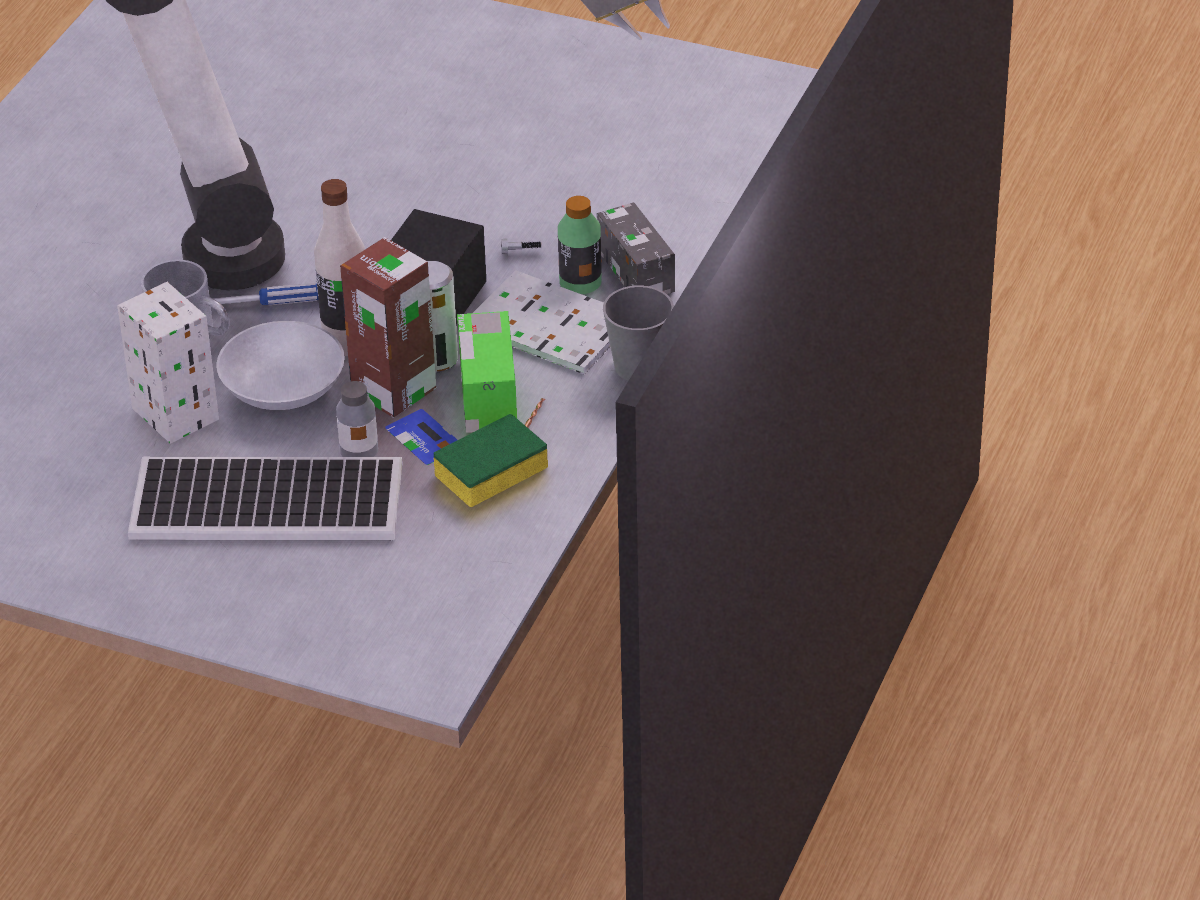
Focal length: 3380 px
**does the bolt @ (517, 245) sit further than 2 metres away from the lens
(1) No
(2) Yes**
2

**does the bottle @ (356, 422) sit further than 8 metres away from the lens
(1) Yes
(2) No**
2

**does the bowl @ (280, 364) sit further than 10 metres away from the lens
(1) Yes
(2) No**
2

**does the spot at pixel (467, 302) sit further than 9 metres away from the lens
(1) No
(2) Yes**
1

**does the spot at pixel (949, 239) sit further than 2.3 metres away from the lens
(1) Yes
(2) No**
1

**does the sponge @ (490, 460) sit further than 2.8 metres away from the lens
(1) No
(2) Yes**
2

